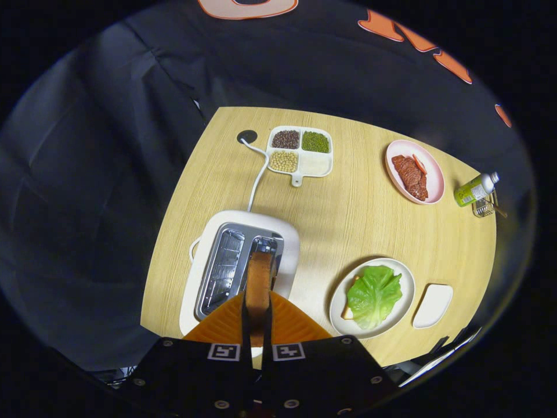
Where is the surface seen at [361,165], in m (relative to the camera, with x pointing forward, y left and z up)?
(0.433, -0.209, 0.124)

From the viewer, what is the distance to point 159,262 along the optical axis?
38.1 centimetres

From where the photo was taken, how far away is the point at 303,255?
1.201 feet

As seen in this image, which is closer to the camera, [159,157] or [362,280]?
[362,280]

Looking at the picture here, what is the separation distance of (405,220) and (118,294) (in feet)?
3.55

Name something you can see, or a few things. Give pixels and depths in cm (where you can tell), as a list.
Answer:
- toaster (241,263): 21.4 cm
- greens (374,295): 30.2 cm
- emptied tray (432,305)
- plate (406,290): 30.7 cm
- bread slice (259,278): 11.8 cm

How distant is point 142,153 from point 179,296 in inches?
26.64

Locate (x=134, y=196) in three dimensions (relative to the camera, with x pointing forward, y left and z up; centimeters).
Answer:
(63.5, 60.3, 6.9)

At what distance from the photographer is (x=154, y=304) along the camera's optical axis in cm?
34.1

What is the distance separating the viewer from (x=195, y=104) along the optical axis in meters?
0.66

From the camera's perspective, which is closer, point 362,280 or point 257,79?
point 362,280

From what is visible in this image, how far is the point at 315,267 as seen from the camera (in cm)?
35.5

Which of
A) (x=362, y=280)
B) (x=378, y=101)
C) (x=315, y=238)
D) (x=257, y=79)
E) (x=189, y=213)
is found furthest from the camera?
(x=257, y=79)

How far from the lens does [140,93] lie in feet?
1.40

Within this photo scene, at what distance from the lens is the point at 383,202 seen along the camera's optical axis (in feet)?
1.30

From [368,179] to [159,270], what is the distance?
1.846ft

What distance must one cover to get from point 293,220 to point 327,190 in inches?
4.37

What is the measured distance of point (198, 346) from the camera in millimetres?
55
